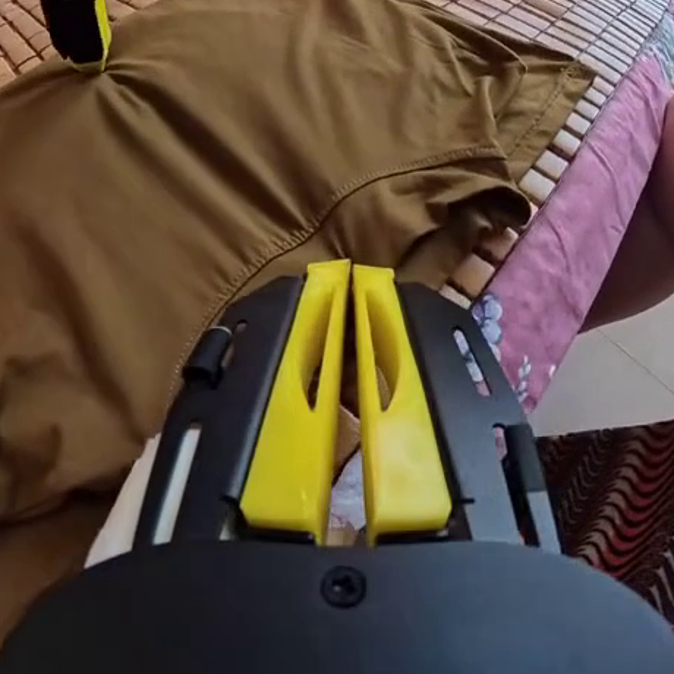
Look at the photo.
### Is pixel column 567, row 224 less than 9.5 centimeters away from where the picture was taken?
nope

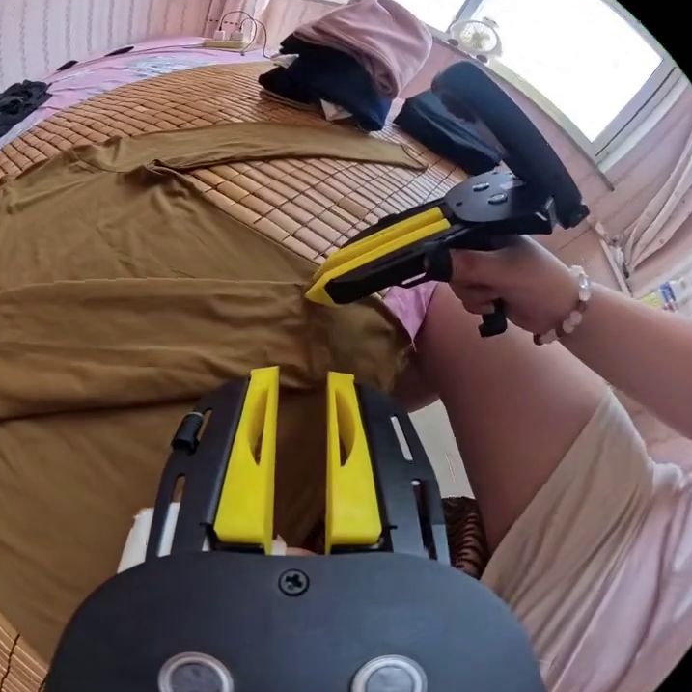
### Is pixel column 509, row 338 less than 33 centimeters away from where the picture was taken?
yep

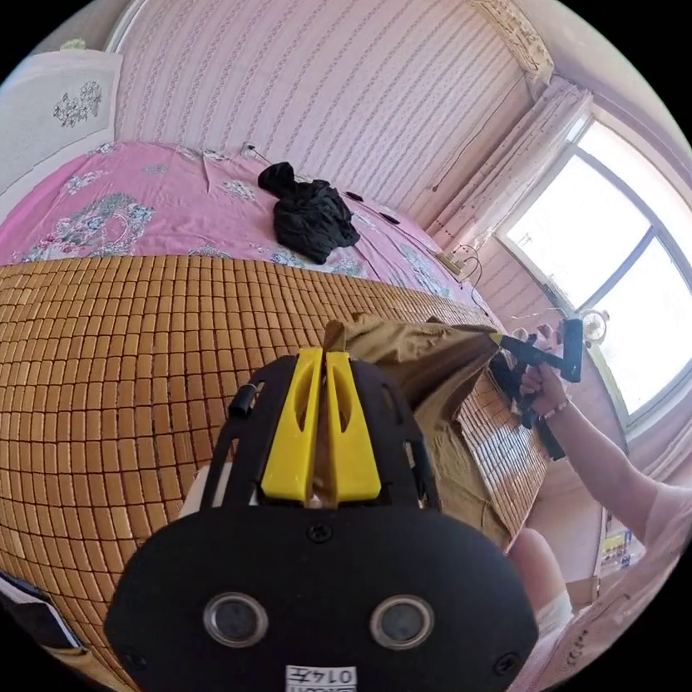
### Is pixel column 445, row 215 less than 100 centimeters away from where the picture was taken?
nope

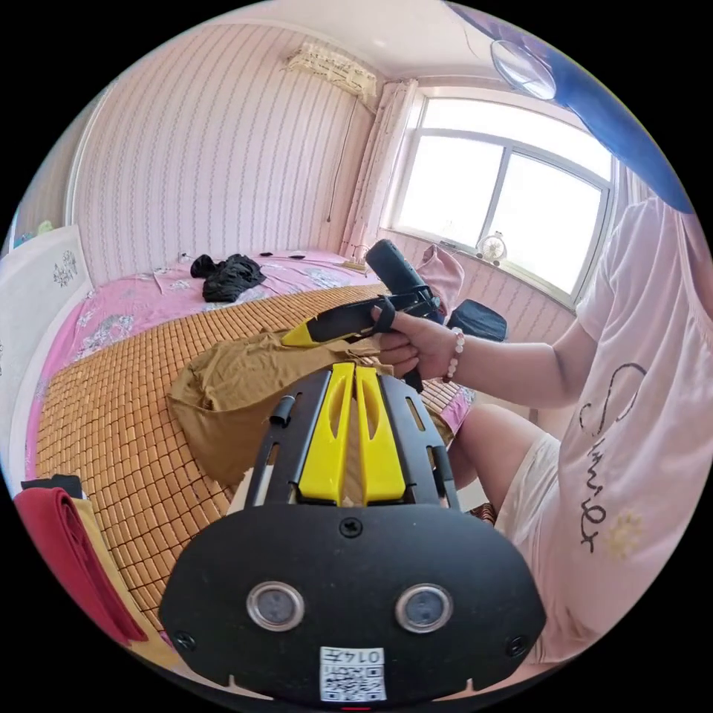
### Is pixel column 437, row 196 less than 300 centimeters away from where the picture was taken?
yep

